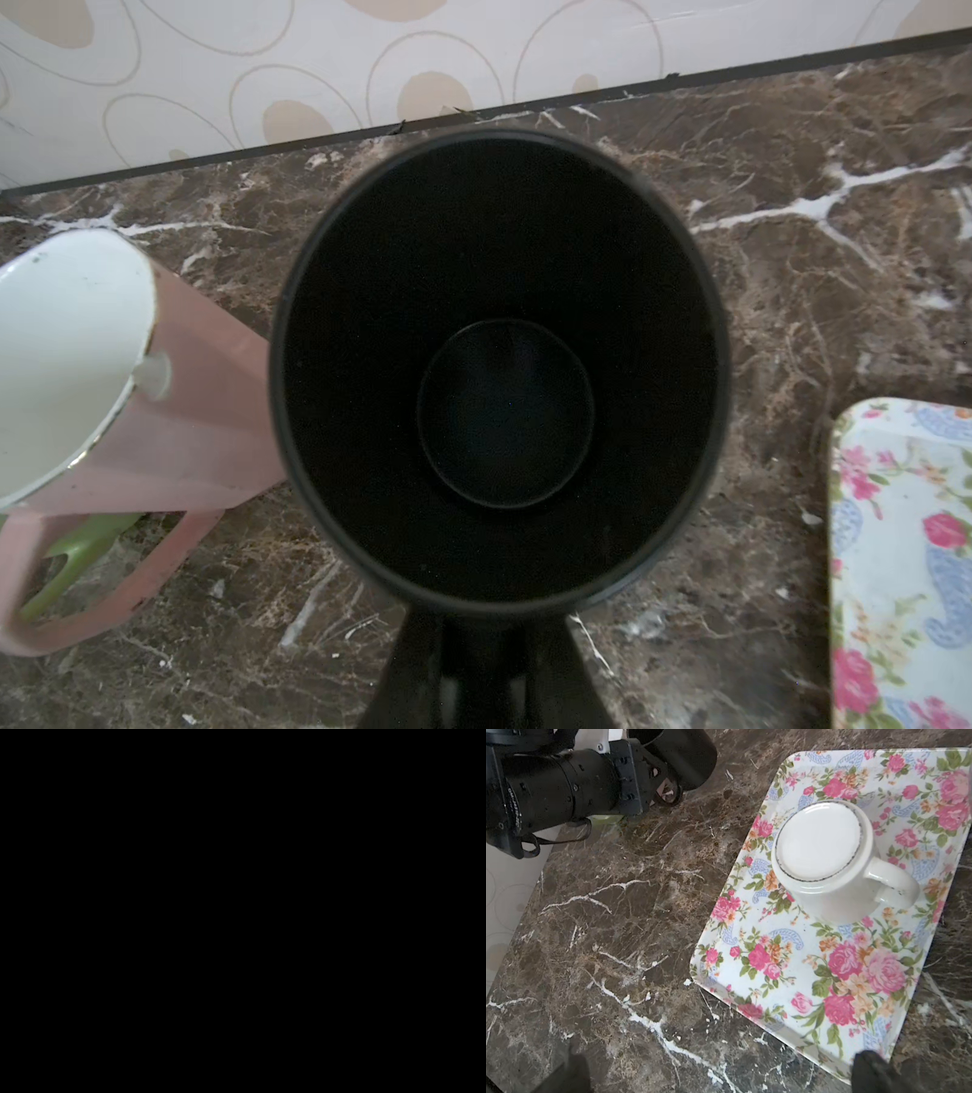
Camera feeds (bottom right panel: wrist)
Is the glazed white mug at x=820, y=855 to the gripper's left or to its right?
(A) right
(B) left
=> A
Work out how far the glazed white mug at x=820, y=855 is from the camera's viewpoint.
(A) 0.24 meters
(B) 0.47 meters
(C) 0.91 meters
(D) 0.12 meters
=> A
